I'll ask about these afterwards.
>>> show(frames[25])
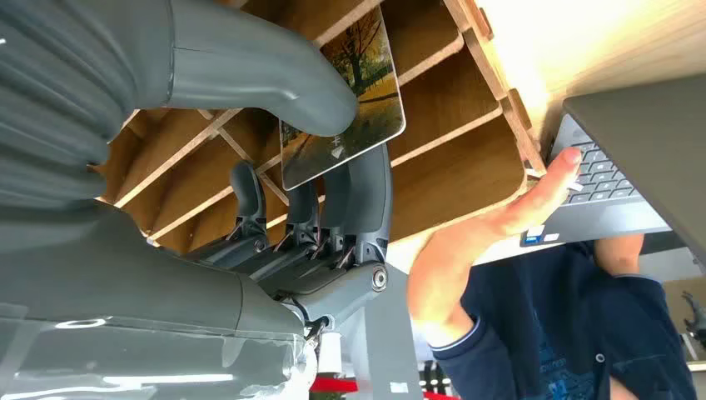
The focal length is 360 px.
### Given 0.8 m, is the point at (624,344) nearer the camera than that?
yes

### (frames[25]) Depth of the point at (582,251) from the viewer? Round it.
about 0.59 m

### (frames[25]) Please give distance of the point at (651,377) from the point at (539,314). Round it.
about 0.15 m

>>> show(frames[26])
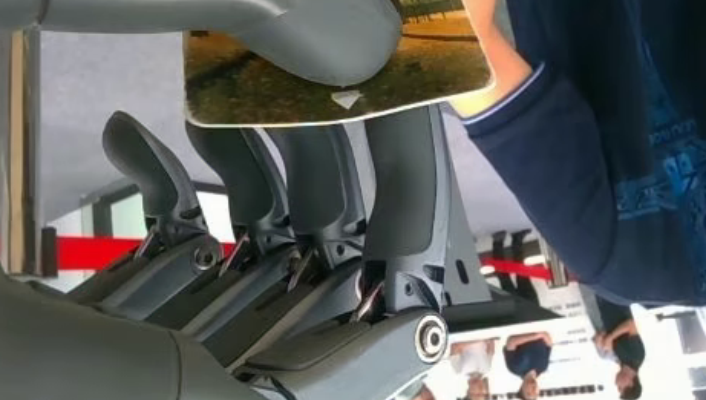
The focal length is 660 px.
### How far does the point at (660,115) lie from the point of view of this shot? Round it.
about 0.47 m

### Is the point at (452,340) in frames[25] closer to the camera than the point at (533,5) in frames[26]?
yes

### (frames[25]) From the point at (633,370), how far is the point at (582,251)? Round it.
about 0.19 m

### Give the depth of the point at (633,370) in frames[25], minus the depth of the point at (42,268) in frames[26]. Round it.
-0.38 m

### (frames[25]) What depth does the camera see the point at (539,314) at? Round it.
about 0.49 m

